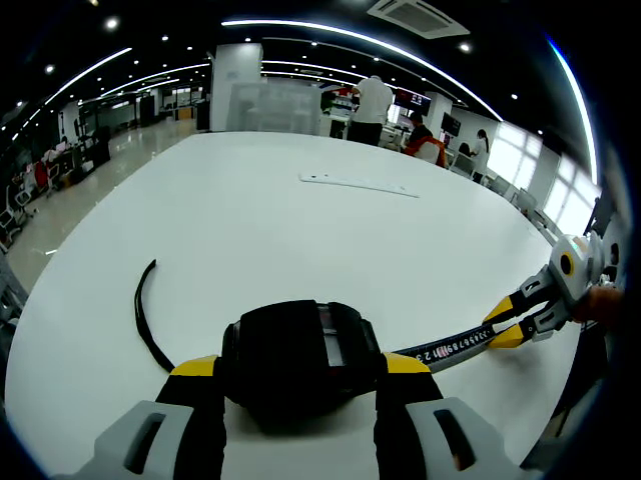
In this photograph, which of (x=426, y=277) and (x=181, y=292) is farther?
(x=426, y=277)

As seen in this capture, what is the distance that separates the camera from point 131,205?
281 millimetres

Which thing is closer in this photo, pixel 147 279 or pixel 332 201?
pixel 147 279

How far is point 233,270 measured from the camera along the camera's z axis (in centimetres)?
20.8

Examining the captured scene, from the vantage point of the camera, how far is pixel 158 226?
0.25 meters

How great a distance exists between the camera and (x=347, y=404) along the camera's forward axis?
0.12 m

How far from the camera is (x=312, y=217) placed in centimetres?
29.9

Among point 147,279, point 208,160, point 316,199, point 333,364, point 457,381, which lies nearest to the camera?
point 333,364

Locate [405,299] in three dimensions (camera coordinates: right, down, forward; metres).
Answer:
(0.098, 0.048, 0.205)

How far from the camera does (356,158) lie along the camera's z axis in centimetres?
57.7

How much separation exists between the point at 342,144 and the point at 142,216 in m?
0.70

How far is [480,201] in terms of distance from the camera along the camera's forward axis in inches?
21.53

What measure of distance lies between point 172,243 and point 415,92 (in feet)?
22.51

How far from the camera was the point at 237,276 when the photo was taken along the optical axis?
0.20 meters

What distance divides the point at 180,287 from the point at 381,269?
21.7cm

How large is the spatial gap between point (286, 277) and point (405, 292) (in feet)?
0.42

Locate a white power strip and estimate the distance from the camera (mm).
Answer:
(358,183), 419 mm

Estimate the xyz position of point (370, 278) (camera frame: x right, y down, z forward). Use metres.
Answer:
(0.063, 0.026, 0.222)

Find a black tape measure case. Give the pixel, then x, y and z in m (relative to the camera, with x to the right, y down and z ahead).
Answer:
[298,355], at (-0.005, 0.037, 0.071)
